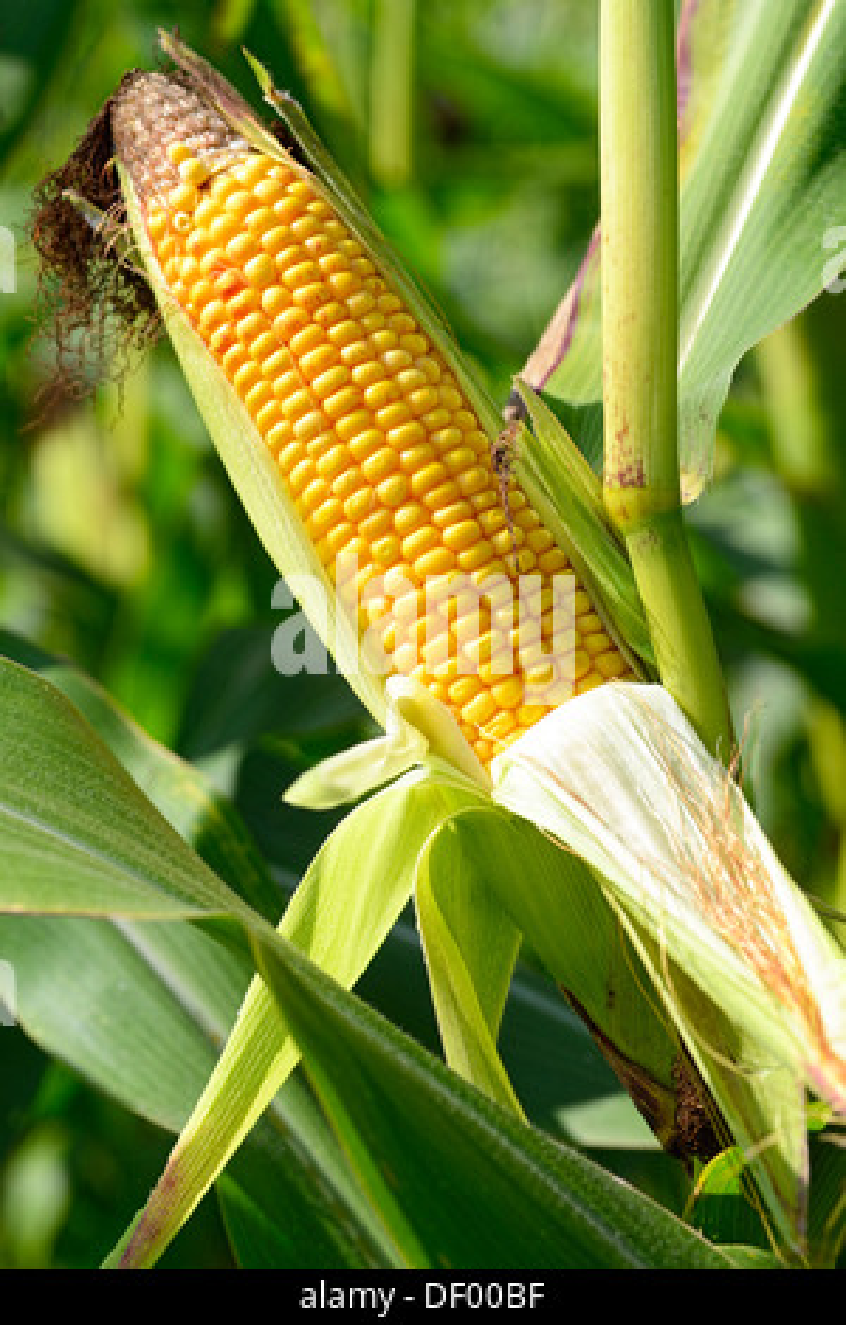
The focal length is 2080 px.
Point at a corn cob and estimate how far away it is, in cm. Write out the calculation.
Position in the image: (356, 418)
Endpoints: (142, 74), (548, 711)
Apparent size = √((548 - 142)² + (711 - 74)²) = 755 px
True size ≈ 18.1 cm
Depth = focal length × true size / apparent size = 2080 × 18.1 / 755 = 49.9 cm
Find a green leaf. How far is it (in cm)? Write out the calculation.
Position in the image: (339, 945)
Endpoints: (131, 1261), (424, 782)
Apparent size = √((424 - 131)² + (1261 - 782)²) = 562 px
True size ≈ 12.6 cm
Depth = focal length × true size / apparent size = 2080 × 12.6 / 562 = 46.6 cm
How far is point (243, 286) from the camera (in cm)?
50.5
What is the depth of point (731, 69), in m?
0.579
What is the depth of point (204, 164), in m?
0.515
